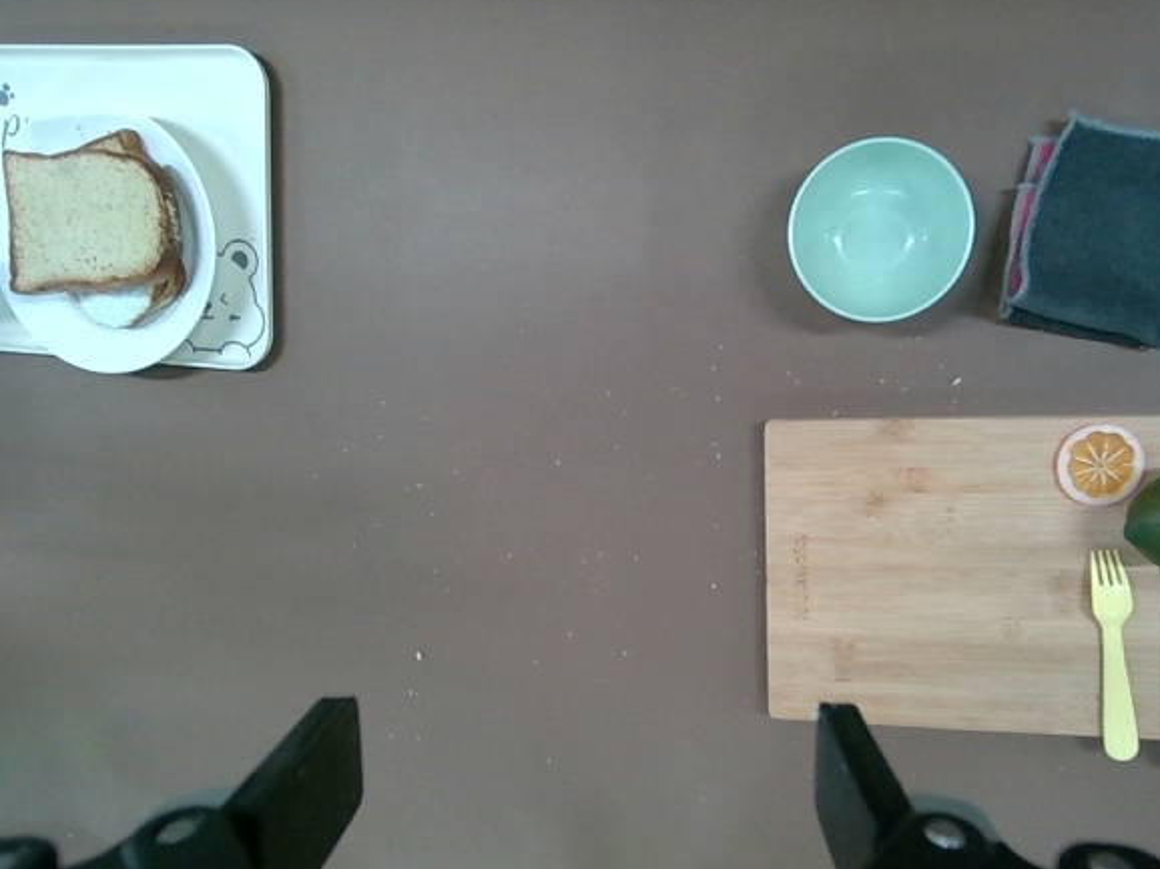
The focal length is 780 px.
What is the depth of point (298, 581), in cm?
69.9
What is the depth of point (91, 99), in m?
0.68
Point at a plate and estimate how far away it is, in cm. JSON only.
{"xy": [95, 346], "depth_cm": 69.0}
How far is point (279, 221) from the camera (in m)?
0.66
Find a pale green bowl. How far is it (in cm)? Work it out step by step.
Position in the image: (880, 215)
Edges: (789, 229), (974, 229)
Span in the image = 974 - 789 = 185 px
True span ~ 12.0 cm
Depth = focal length * true span / span in the image = 780 * 12.0 / 185 = 50.6 cm
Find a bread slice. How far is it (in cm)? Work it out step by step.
Position in the image: (91, 209)
Edges: (88, 147), (97, 289)
Span in the image = sqrt((97 - 88)**2 + (289 - 147)**2) = 142 px
True span ~ 11.6 cm
Depth = focal length * true span / span in the image = 780 * 11.6 / 142 = 63.7 cm
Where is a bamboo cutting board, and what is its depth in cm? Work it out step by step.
Position in the image: (930, 546)
Edges: (1008, 418), (1008, 731)
Span in the image = 731 - 418 = 313 px
True span ~ 23.7 cm
Depth = focal length * true span / span in the image = 780 * 23.7 / 313 = 59.1 cm
